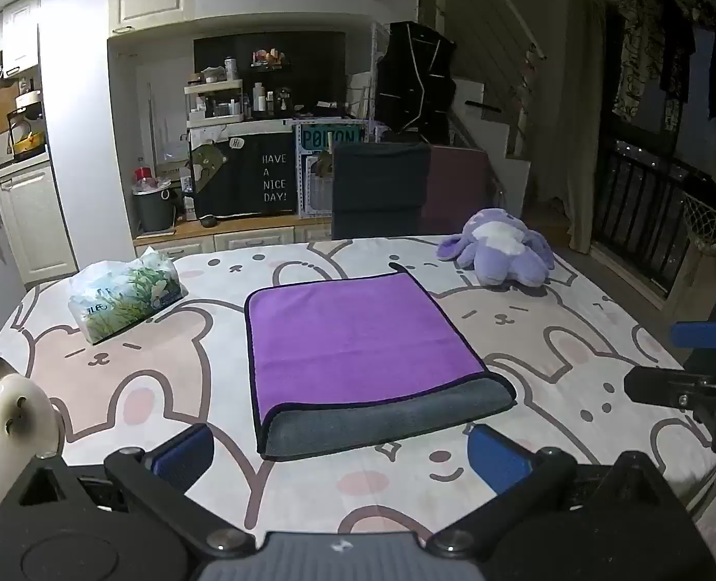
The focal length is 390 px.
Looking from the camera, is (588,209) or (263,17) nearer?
(263,17)

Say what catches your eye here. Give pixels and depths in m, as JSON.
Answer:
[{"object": "purple towel", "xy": [362, 341], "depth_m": 0.526}, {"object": "dark chair", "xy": [378, 188], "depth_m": 1.420}, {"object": "tissue pack", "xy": [128, 294], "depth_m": 0.508}, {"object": "purple plush toy", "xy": [502, 253], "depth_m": 0.672}, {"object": "table", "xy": [574, 333], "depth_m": 0.577}]

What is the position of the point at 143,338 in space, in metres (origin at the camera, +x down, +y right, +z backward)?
(0.064, -0.319, -0.507)

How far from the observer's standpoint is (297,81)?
2.245m

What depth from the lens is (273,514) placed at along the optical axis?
11.88 inches

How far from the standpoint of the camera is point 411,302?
0.619m

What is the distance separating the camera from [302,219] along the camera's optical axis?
234.0 cm

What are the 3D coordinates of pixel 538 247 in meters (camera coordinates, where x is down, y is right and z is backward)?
(-0.099, 0.382, -0.755)

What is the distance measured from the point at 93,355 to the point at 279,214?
6.439ft

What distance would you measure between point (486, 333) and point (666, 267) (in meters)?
2.677

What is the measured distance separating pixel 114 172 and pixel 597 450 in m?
2.384

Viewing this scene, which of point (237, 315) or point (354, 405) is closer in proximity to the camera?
point (354, 405)

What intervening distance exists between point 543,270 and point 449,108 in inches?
72.20

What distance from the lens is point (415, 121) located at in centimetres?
210.1

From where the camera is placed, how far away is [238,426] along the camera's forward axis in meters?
0.390

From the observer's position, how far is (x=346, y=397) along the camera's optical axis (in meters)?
0.434

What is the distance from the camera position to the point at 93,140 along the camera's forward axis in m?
1.677

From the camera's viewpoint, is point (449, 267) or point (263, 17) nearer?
point (449, 267)
